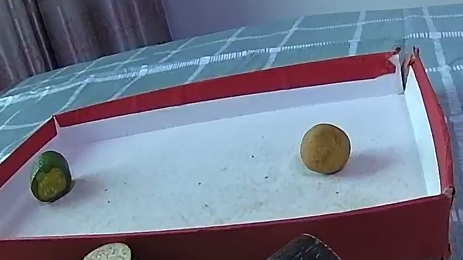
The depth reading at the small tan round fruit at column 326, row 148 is 260 millimeters.
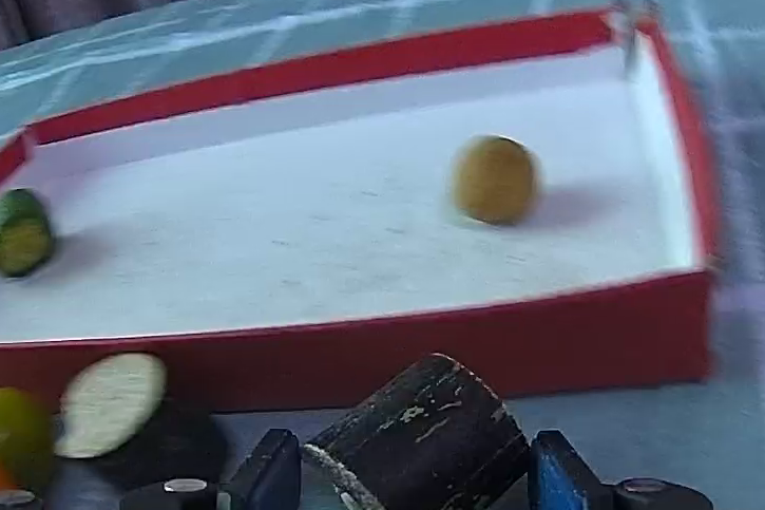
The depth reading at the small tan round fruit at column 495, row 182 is 254 millimeters.
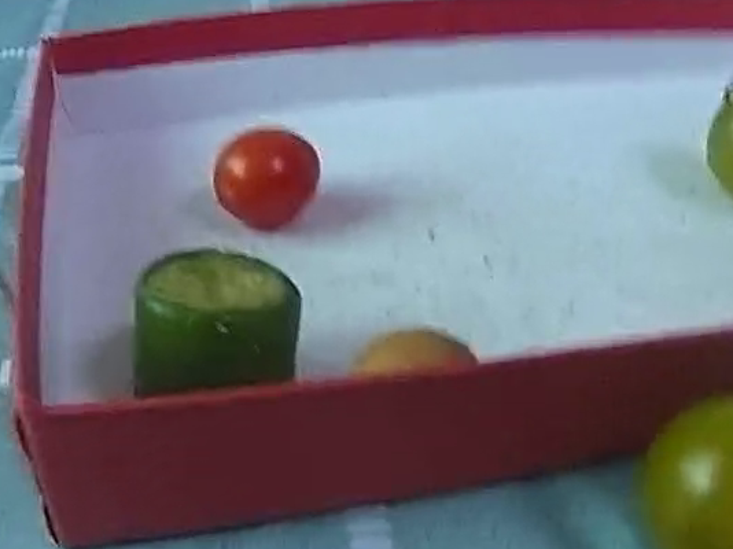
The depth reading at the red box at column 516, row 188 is 284 millimeters.
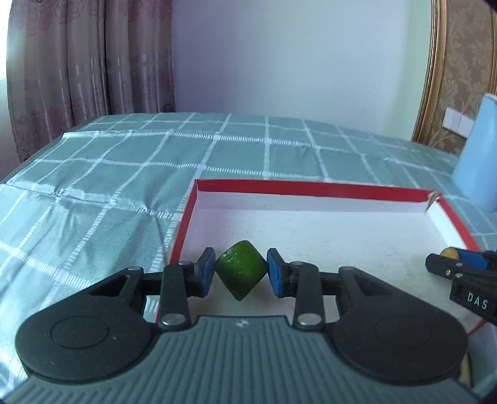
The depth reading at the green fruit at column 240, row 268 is 134 millimeters.
